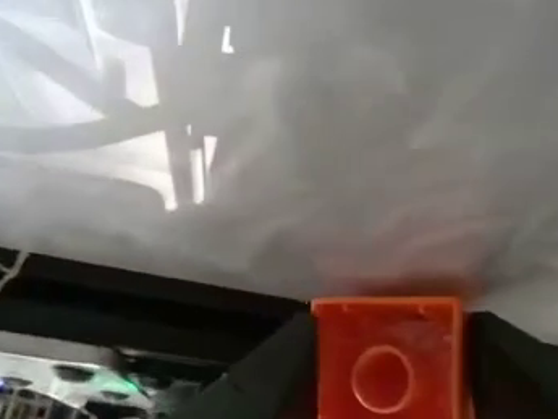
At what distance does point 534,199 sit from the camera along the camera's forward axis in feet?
0.237

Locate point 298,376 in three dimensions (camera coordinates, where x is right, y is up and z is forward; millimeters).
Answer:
(3, -23, 73)

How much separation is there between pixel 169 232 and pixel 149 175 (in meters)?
0.022

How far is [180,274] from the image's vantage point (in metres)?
0.123

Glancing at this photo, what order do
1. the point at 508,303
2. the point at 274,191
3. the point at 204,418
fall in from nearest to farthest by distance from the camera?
the point at 204,418 → the point at 274,191 → the point at 508,303

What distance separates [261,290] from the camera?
0.412ft

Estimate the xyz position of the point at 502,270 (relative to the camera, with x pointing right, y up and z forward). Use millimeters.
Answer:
(43, -12, 96)

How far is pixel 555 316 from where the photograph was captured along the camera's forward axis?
0.114 m

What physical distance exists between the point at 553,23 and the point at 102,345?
0.355 ft

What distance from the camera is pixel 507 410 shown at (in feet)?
0.247

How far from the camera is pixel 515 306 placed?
0.112 metres

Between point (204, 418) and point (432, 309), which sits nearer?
point (204, 418)

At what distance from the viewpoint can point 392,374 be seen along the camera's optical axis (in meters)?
0.094

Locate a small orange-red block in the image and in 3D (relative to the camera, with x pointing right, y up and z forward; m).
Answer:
(385, 382), at (0.020, -0.033, 0.095)

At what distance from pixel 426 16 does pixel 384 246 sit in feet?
0.172

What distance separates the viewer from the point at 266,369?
74 mm

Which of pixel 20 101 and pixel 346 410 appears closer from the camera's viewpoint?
pixel 20 101

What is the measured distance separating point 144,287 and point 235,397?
0.064 meters
